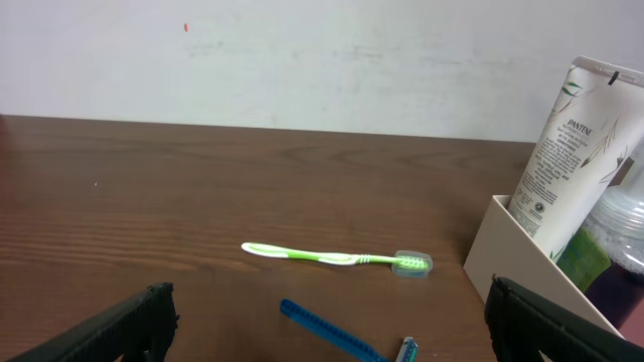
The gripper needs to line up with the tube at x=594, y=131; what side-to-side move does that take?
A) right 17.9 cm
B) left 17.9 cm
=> A) right 17.9 cm
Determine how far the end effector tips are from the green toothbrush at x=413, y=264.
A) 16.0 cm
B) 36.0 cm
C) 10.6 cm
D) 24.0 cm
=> D) 24.0 cm
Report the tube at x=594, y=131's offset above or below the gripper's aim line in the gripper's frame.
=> up 0.8 cm
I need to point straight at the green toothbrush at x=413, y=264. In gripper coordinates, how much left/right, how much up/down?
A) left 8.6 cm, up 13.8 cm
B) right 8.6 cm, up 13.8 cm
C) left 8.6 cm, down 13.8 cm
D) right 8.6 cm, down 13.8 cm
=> D) right 8.6 cm, down 13.8 cm
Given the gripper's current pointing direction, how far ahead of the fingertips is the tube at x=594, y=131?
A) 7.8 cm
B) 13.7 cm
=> B) 13.7 cm
